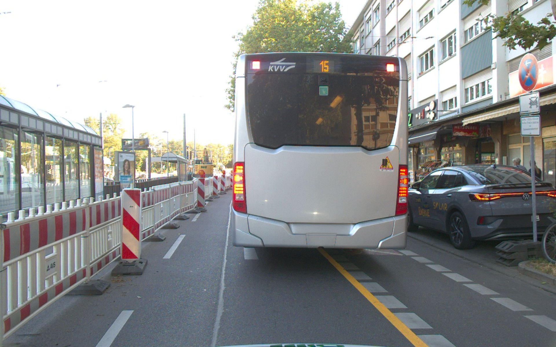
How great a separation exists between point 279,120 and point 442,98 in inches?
881

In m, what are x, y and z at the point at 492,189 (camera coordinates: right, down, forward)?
(3.85, 0.33, 8.58)

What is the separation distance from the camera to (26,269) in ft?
13.6

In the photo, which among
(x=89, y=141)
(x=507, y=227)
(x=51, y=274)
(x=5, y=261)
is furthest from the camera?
(x=89, y=141)

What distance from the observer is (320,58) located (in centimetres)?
657

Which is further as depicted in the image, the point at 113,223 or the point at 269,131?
the point at 113,223

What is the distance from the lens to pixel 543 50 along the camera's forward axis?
736 cm

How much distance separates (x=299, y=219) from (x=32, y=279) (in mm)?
3343

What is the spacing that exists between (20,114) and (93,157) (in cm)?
559

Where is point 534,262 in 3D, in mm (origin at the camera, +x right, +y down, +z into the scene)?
(3983, 1382, 7386)

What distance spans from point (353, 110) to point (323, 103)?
16.9 inches

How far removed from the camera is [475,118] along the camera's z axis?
57.8 feet

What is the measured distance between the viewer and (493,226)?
8503 millimetres

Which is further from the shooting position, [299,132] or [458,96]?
[458,96]

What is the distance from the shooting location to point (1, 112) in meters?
8.99

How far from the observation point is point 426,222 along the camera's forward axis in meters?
10.9

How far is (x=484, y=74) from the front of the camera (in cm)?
2111

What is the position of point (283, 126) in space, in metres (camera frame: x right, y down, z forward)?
(0.01, -0.57, 6.42)

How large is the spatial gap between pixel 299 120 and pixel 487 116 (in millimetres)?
12503

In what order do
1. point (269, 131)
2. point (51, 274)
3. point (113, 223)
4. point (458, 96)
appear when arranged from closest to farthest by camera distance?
point (51, 274) → point (269, 131) → point (113, 223) → point (458, 96)

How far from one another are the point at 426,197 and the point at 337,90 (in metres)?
5.29

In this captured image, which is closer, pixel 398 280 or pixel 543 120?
pixel 398 280

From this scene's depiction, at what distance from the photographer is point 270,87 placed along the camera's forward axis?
255 inches
